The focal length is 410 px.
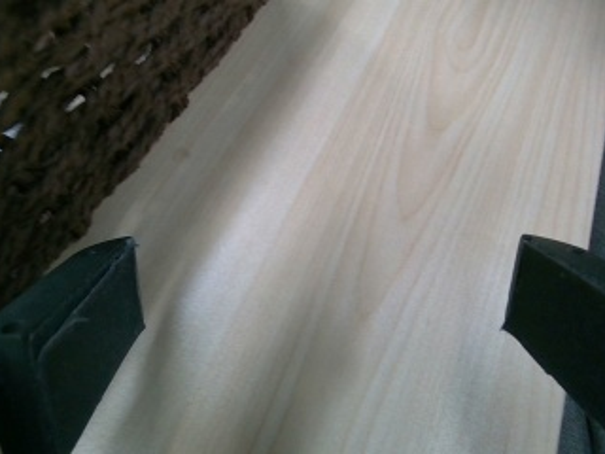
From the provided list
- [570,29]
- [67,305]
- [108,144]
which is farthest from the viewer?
[570,29]

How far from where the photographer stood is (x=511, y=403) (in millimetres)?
131

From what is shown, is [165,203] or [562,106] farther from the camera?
[562,106]

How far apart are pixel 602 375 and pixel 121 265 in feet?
0.290

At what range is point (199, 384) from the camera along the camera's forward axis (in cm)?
11.5

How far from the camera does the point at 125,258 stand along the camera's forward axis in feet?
0.263

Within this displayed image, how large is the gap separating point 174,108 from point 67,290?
8.8 cm

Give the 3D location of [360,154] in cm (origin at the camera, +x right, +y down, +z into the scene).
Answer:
(2.2, -2.7, 15.6)

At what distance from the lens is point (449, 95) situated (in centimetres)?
17.7

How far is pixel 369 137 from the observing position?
0.524 ft

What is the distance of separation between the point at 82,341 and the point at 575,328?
86mm

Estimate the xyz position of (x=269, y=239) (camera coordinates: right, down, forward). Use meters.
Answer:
(-0.011, 0.004, 0.136)

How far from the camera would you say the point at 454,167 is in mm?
162

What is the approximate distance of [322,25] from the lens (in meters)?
0.177

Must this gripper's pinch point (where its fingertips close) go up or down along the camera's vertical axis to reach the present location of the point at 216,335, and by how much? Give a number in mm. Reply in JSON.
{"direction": "down", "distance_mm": 25}

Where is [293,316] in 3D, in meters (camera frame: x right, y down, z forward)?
(-0.003, 0.028, 0.128)

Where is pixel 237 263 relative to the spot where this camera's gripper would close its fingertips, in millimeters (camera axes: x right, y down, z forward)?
(-25, 4, 17)

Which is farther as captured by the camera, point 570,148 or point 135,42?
point 570,148

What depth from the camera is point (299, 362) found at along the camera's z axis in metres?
0.123

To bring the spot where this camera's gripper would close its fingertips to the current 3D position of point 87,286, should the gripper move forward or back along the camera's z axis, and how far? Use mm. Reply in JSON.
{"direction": "back", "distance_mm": 46}

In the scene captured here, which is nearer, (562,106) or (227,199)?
(227,199)

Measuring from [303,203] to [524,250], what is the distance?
0.073 metres

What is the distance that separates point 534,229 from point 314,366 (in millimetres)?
99

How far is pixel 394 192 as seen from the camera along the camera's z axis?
0.153 metres

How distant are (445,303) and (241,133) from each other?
9.3 cm

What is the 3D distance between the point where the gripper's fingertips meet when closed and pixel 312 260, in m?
0.023

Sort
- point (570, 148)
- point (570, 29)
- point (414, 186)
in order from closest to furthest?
point (414, 186)
point (570, 148)
point (570, 29)
